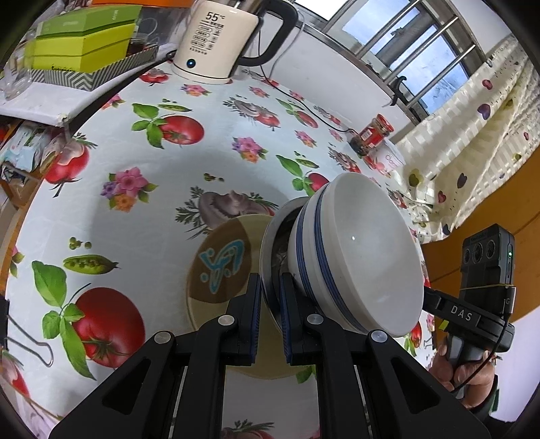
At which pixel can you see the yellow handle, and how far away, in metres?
I can't tell, because I don't see any yellow handle.
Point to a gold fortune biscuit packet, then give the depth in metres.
No gold fortune biscuit packet in view, so I can't say.
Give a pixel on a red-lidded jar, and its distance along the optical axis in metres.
(371,135), 0.490 m
